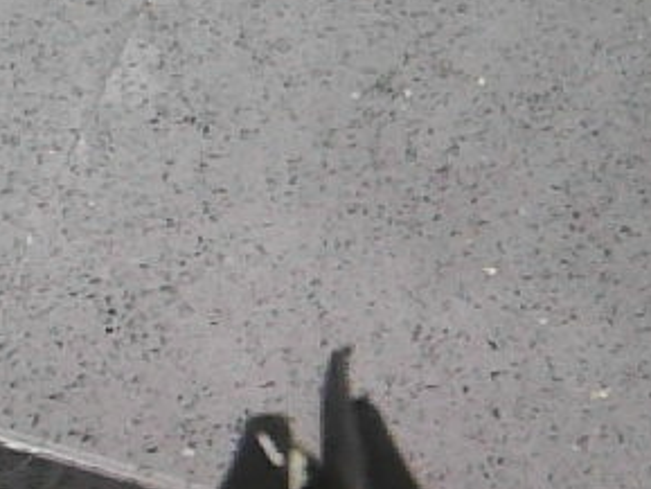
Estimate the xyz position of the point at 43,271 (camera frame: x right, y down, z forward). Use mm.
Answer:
(-78, 7, 306)

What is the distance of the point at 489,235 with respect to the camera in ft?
1.084

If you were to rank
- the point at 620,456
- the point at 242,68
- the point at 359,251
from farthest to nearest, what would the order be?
the point at 242,68, the point at 359,251, the point at 620,456

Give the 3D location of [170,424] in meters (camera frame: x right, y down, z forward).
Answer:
(-0.040, 0.047, 0.289)

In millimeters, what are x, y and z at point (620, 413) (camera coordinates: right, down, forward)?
(80, 45, 306)

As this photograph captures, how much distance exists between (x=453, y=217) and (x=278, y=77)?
7.2 cm

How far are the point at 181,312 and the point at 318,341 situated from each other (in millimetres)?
39

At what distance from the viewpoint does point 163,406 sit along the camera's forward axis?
29.1 centimetres

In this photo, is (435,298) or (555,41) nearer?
(435,298)

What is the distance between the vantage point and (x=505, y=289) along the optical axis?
1.055ft

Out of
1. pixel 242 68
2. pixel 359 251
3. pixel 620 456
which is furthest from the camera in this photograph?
pixel 242 68

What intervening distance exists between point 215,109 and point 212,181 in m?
0.027

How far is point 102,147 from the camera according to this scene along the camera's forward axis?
32.8 centimetres

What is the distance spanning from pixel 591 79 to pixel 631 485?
0.136m

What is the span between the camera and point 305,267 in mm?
317

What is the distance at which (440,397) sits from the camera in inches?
11.89

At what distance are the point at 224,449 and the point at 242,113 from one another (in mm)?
108

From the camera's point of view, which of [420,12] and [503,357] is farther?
[420,12]

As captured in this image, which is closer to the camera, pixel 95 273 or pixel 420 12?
pixel 95 273

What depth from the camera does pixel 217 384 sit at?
296mm

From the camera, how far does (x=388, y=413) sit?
298mm

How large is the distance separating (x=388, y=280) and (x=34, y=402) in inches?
4.04

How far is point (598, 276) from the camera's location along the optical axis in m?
0.327
